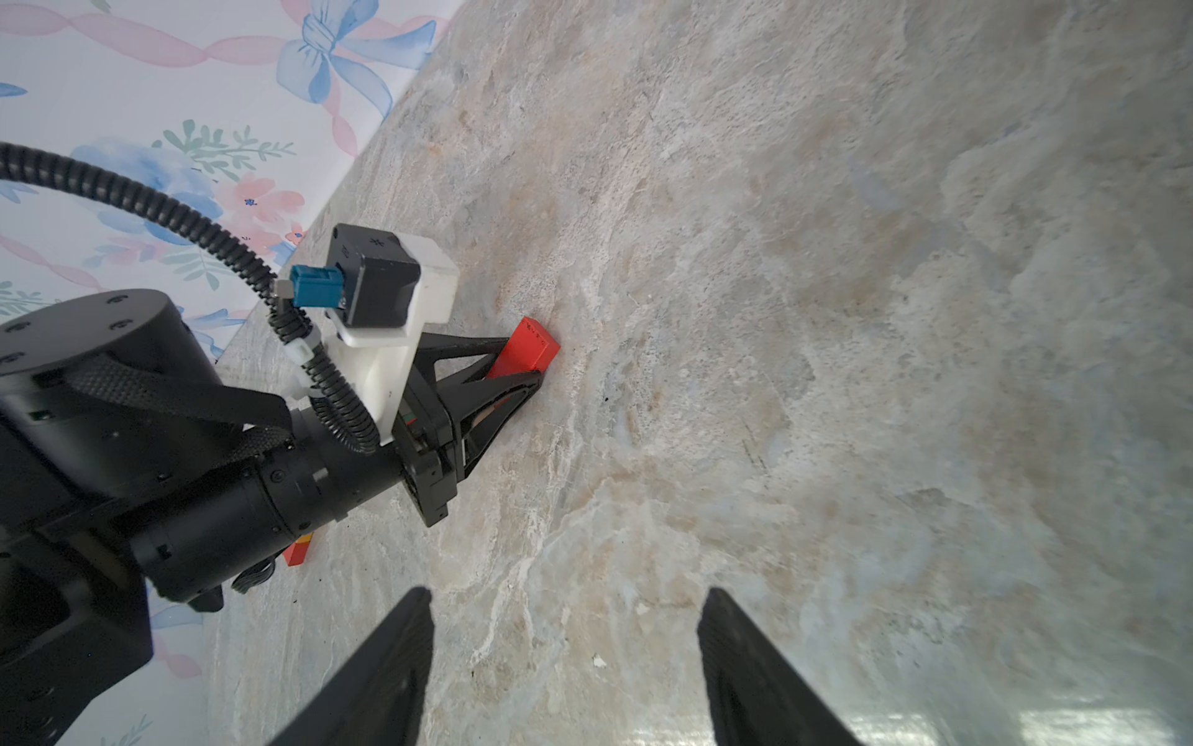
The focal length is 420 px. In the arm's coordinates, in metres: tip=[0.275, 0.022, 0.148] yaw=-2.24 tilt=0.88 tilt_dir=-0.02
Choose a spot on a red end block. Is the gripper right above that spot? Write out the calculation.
Red end block: pixel (528, 353)
Going straight down, the gripper lands at: (742, 532)
Offset right in the image ≈ -0.128 m
Offset up in the image ≈ 0.099 m
Image right, in the arm's axes = (cos(yaw), sin(yaw)) = (cos(-2.24), sin(-2.24)) = (-0.620, -0.784)
Image up, in the arm's axes = (-sin(yaw), cos(yaw)) = (0.784, -0.620)
Move = offset right × image right + offset up × image up = -0.128 × (-0.620, -0.784) + 0.099 × (0.784, -0.620) = (0.157, 0.039) m
Goal = tip + move = (0.275, 0.022) + (0.157, 0.039) = (0.432, 0.061) m
Distance to move = √(0.157² + 0.039²) = 0.162 m
Lined up (within 0.02 m)? 0.162 ≥ 0.02, so no
